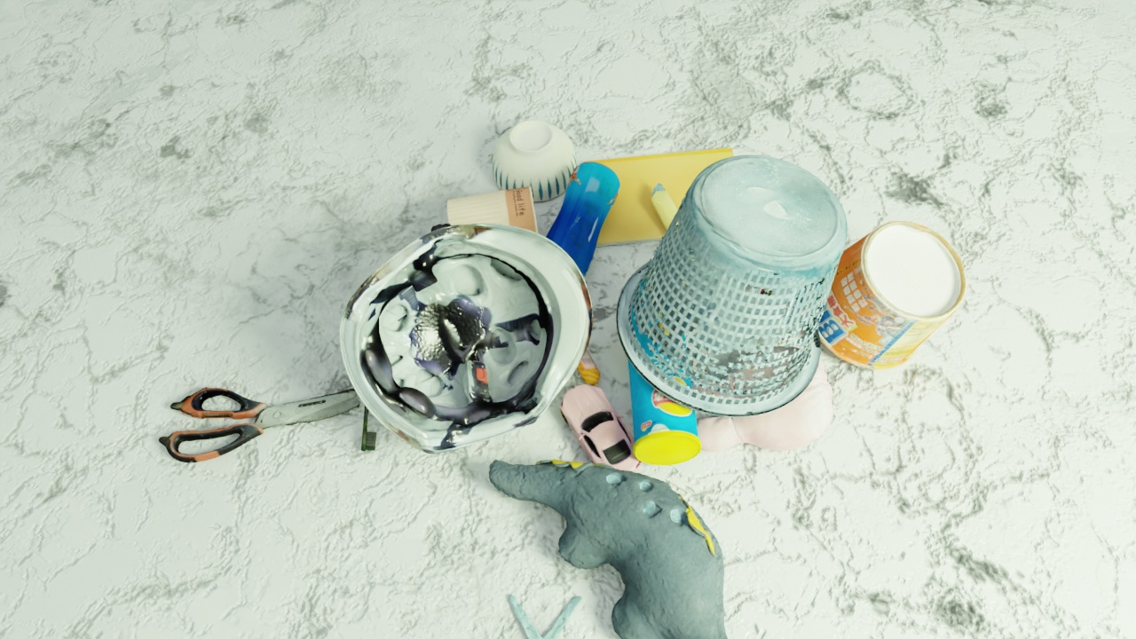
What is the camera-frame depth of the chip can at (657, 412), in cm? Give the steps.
Edge pixels: (633, 364), (639, 461)
Physical span parallel to the image plane ≈ 10.7 cm
Span in the image = √((639 - 633)² + (461 - 364)²) = 97 px
Focal length ≈ 810 px
Distance from the camera = focal length × physical span / span in the image = 810 × 10.7 / 97 = 89.4 cm
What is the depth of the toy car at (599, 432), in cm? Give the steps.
Edge pixels: (576, 385), (627, 470)
Physical span parallel to the image plane ≈ 10.9 cm
Span in the image = √((627 - 576)² + (470 - 385)²) = 99 px
Distance from the camera = focal length × physical span / span in the image = 810 × 10.9 / 99 = 89.2 cm
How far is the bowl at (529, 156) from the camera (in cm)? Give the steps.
Edge pixels: (492, 162), (577, 162)
Physical span parallel to the image plane ≈ 11.5 cm
Span in the image = 577 - 492 = 85 px
Distance from the camera = focal length × physical span / span in the image = 810 × 11.5 / 85 = 109.6 cm
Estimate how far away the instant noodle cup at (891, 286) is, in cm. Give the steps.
Edge pixels: (829, 351), (943, 237)
Physical span parallel to the image plane ≈ 18.0 cm
Span in the image = √((943 - 829)² + (351 - 237)²) = 161 px
Distance from the camera = focal length × physical span / span in the image = 810 × 18.0 / 161 = 90.6 cm
